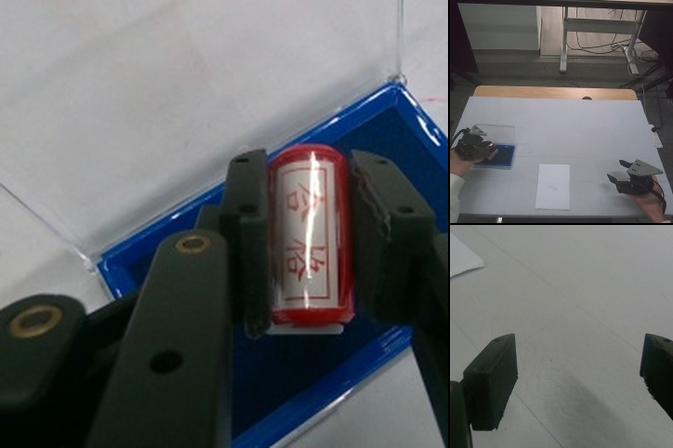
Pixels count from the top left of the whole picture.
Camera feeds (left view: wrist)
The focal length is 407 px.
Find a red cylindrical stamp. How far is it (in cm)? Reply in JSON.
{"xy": [310, 240], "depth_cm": 10.2}
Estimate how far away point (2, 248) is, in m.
0.156
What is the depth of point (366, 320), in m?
0.135
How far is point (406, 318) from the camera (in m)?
0.090
